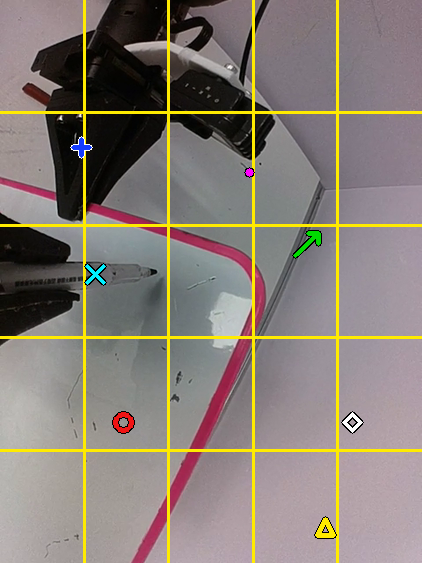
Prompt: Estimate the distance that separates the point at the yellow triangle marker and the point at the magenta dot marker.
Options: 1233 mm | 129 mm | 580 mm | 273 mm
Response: 580 mm

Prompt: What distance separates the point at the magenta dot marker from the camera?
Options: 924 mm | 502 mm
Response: 502 mm

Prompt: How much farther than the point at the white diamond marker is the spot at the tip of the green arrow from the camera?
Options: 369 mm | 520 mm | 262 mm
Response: 262 mm

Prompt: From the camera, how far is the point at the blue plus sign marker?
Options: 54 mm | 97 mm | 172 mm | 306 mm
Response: 172 mm

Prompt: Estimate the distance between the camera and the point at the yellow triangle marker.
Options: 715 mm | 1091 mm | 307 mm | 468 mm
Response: 307 mm

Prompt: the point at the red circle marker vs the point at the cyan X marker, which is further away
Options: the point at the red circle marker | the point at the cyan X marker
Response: the point at the red circle marker

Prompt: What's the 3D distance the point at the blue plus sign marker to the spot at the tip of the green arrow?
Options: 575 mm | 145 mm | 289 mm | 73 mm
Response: 575 mm

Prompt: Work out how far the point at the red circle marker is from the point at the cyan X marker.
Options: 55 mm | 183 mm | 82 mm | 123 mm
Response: 82 mm

